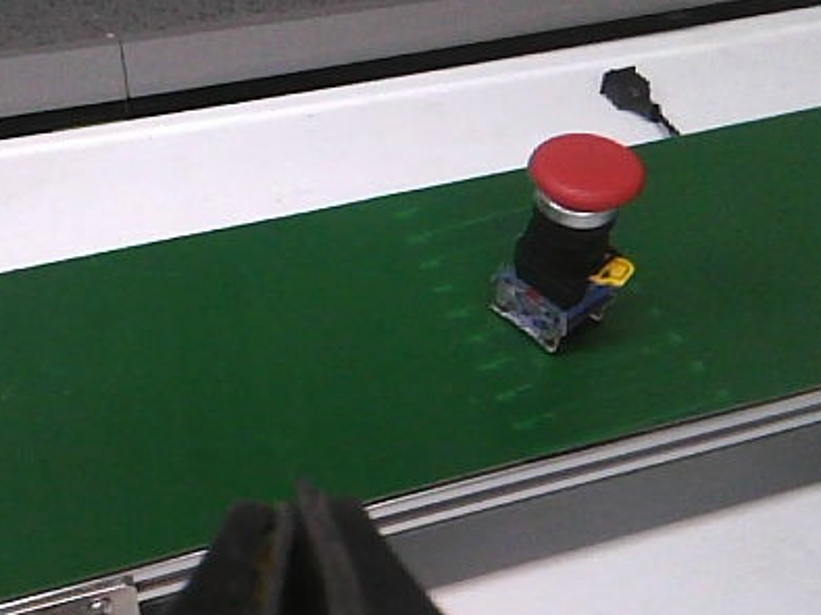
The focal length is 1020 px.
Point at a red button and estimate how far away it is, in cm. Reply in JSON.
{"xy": [588, 171], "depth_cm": 33.8}
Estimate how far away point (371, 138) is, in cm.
58.7
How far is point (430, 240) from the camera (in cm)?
42.8
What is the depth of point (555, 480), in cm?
36.0
